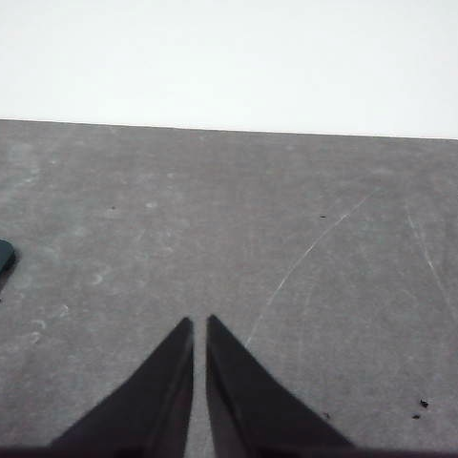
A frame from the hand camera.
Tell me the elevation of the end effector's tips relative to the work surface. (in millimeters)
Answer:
131
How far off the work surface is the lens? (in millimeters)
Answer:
218
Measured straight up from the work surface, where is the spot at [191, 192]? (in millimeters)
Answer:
0
